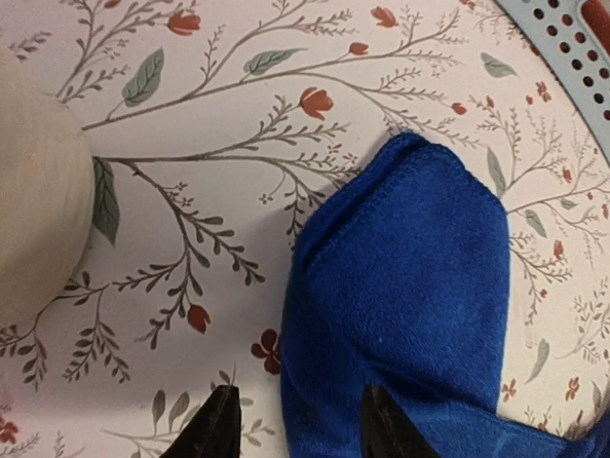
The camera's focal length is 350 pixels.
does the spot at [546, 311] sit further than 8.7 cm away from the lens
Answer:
yes
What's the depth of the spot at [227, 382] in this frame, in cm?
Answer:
Depth: 12.2 cm.
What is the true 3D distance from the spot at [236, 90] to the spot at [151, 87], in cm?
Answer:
About 3.7 cm apart.
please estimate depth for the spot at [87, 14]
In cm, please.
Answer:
Around 12.7 cm.
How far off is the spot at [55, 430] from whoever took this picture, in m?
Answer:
The depth is 0.101 m.
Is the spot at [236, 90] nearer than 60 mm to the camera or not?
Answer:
no
